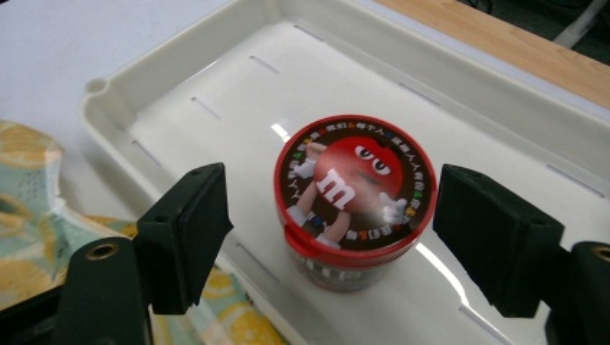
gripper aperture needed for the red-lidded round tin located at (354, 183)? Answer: Approx. 6.3 centimetres.
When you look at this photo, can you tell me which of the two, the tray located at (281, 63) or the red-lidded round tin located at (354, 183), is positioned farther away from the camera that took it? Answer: The tray.
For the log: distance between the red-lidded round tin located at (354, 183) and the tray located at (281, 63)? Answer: Approx. 17.8 centimetres.
